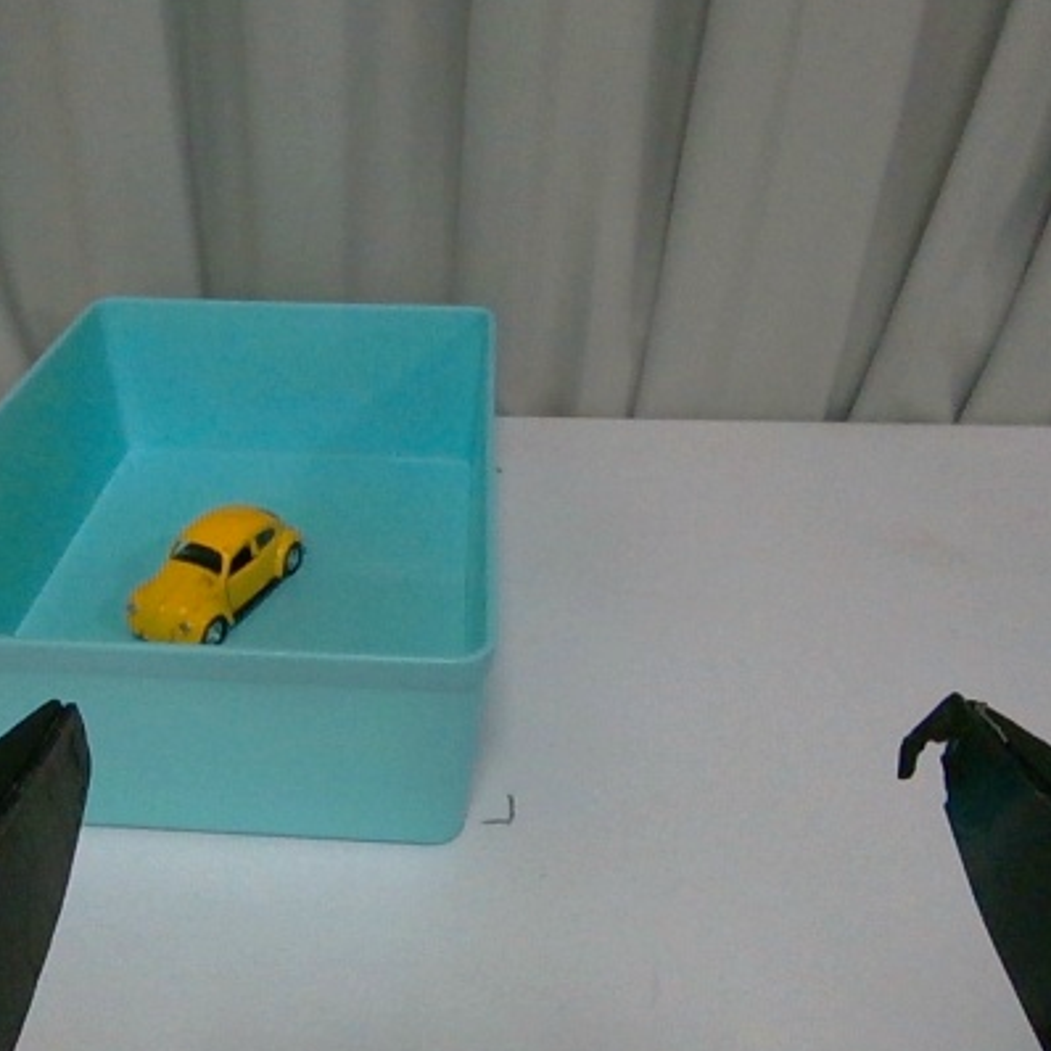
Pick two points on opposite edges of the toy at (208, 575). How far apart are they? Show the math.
Real size ≈ 4.7 cm
Opposite edges: (176, 542), (244, 612)
Apparent size = sqrt((244 - 176)^2 + (612 - 542)^2) = 98 px
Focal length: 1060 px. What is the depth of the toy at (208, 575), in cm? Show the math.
Distance from the camera = focal length * real size / apparent size = 1060 * 4.7 / 98 = 50.8 cm
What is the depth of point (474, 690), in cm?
35.1
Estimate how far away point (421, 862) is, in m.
0.404
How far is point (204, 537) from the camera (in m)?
0.500
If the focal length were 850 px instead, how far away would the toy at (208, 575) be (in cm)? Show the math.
Distance from the camera = focal length * real size / apparent size = 850 * 4.7 / 98 = 40.8 cm
